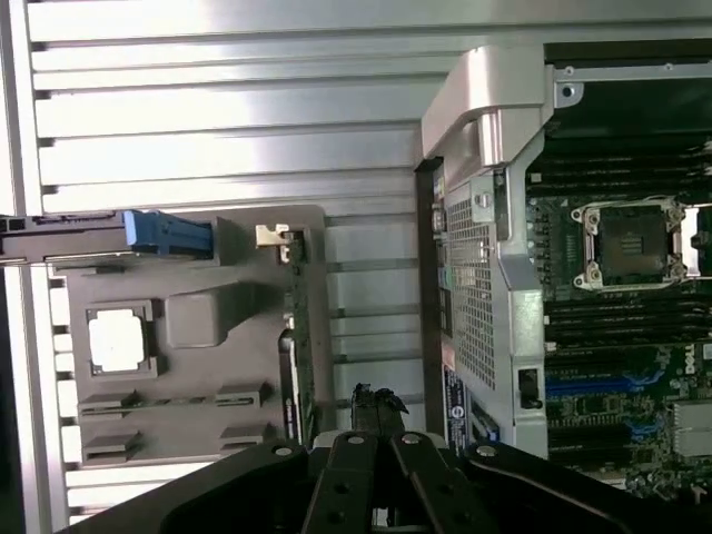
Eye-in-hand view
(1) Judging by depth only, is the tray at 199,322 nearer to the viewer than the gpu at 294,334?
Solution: yes
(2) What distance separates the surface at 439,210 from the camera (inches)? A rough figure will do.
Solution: 14 in
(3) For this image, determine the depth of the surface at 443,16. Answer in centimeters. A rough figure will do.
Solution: 37 cm
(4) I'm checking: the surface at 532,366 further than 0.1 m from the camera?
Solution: yes
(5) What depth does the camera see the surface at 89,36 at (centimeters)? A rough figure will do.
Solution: 37 cm
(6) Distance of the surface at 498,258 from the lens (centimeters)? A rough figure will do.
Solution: 23 cm
